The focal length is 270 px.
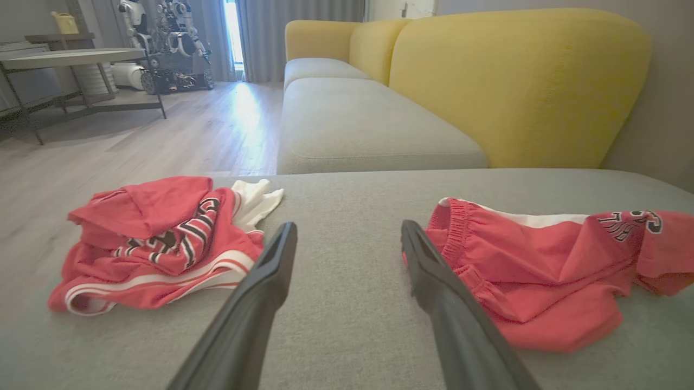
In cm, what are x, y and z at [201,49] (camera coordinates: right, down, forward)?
(-156.7, -170.1, 278.6)

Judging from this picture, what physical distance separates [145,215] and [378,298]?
253 millimetres

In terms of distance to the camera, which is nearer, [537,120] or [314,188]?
[314,188]

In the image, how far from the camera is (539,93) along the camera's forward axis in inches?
24.06

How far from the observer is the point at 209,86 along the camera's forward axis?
2.886 meters

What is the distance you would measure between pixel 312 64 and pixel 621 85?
6.215ft

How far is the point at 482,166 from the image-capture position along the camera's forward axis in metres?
0.741

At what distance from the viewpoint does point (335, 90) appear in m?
1.174

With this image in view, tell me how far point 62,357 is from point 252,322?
0.855 ft

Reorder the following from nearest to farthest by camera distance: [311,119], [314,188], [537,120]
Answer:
1. [314,188]
2. [537,120]
3. [311,119]

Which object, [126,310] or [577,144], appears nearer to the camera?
[126,310]

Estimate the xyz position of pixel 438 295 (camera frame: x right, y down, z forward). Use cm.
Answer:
(2.6, 2.6, 7.6)

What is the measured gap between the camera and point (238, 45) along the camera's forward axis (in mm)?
3223

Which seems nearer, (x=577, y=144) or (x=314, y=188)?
(x=314, y=188)

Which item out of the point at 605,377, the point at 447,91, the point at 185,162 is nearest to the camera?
the point at 605,377

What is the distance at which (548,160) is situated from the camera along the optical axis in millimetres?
685

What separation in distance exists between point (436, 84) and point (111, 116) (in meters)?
2.341

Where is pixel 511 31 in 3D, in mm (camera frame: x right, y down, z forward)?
(443, -473, 690)

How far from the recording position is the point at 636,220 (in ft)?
0.745

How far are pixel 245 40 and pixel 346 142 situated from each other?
3.370 m

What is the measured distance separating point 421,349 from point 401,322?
2.6 centimetres

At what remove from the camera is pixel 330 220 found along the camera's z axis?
342 mm

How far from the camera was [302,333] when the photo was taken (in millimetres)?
218
